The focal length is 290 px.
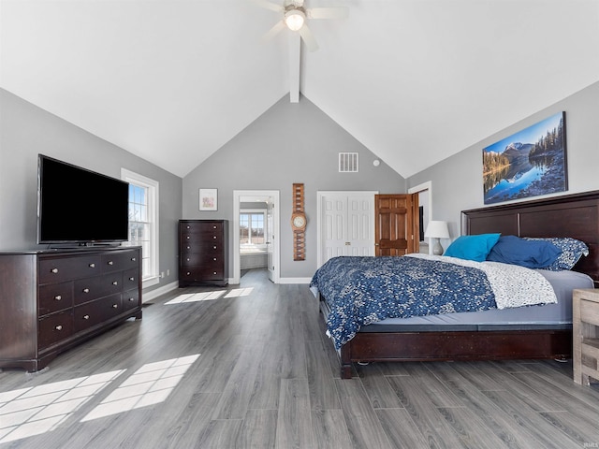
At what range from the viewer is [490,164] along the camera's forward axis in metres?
3.63

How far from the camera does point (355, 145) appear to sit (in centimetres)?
620

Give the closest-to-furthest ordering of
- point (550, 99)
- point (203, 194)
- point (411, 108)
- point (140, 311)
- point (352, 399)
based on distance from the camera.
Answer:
point (352, 399) < point (550, 99) < point (140, 311) < point (411, 108) < point (203, 194)

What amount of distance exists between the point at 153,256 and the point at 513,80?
17.8ft

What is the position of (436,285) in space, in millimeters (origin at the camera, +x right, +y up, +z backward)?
(1037, -464, -2188)

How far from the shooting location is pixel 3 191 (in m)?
2.36

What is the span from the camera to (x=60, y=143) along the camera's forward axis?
2.97m

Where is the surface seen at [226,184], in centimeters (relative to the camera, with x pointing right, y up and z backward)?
(-156, 84, -612)

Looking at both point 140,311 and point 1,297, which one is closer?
point 1,297

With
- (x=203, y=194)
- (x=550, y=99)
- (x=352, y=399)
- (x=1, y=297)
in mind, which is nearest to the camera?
(x=352, y=399)

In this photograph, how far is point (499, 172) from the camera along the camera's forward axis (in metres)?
3.46

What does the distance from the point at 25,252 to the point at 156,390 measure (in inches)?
57.0

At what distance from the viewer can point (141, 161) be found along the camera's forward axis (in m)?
4.54

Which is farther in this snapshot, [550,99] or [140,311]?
[140,311]

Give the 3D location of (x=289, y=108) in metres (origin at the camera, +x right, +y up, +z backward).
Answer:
(-0.21, 2.46, -6.10)

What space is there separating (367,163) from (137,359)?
5.32 meters

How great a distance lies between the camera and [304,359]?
7.84 ft

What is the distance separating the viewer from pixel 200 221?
564 cm

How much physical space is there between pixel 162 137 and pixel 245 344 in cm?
343

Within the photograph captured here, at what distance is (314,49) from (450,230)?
3.29m

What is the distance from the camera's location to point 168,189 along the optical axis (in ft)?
17.9

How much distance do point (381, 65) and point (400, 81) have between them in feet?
1.09
